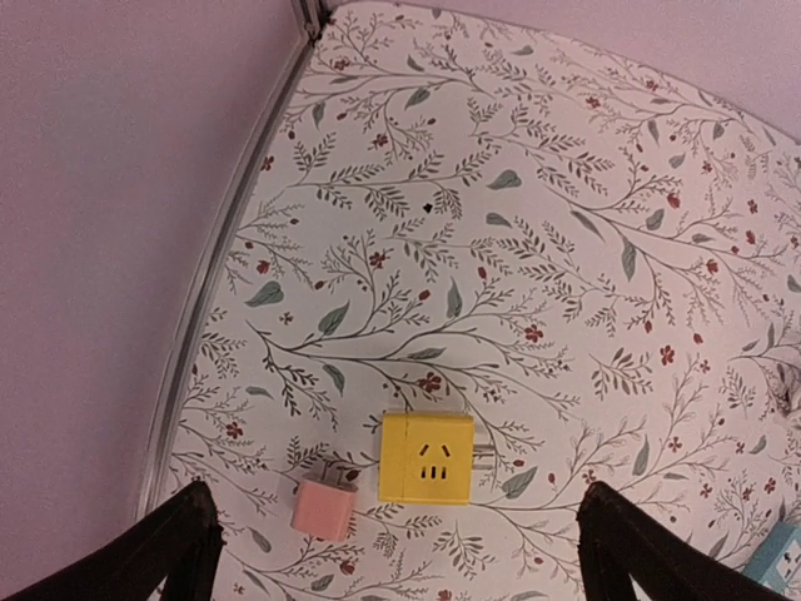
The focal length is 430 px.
- Looking across the image horizontally, which side of the gripper fingers is the small pink plug at pixel (326,507) on?
- left
- Could you check whether the gripper is right or left of the yellow cube plug at pixel (428,457) in this image?
- left
- Does moving the gripper forward 8 cm result in the fingertips passing the small pink plug at pixel (326,507)? True or false?
- false
